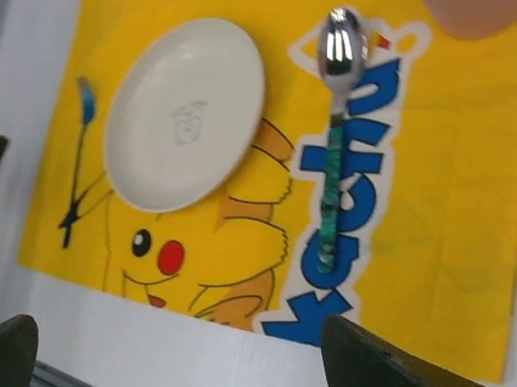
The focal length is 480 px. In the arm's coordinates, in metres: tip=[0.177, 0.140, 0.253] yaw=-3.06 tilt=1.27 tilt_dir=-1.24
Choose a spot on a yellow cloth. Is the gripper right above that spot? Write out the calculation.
Yellow cloth: at (445, 124)
Spot straight below the gripper: (392, 371)
Gap right in the image ≈ 0.060 m
Gap up in the image ≈ 0.165 m
Image right, in the arm's axes = (cos(yaw), sin(yaw)) = (cos(-3.06), sin(-3.06)) = (-0.997, -0.082)
Image up, in the arm's axes = (-sin(yaw), cos(yaw)) = (0.082, -0.997)
Move = gap right × image right + gap up × image up = 0.060 × (-0.997, -0.082) + 0.165 × (0.082, -0.997) = (-0.046, -0.169) m
Target = tip + move = (0.177, 0.140) + (-0.046, -0.169) = (0.131, -0.029) m
Distance to move = √((-0.046)² + (-0.169)²) = 0.175 m
Lined up (within 0.02 m)? 0.175 ≥ 0.02, so no
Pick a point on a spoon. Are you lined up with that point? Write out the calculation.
Spoon: at (342, 52)
Spot straight below the gripper: (392, 371)
Gap right in the image ≈ 0.002 m
Gap up in the image ≈ 0.242 m
Image right, in the arm's axes = (cos(yaw), sin(yaw)) = (cos(-3.06), sin(-3.06)) = (-0.997, -0.082)
Image up, in the arm's axes = (-sin(yaw), cos(yaw)) = (0.082, -0.997)
Move = gap right × image right + gap up × image up = 0.002 × (-0.997, -0.082) + 0.242 × (0.082, -0.997) = (0.018, -0.241) m
Target = tip + move = (0.177, 0.140) + (0.018, -0.241) = (0.195, -0.101) m
Distance to move = √(0.018² + (-0.241)²) = 0.242 m
Lined up (within 0.02 m)? 0.242 ≥ 0.02, so no
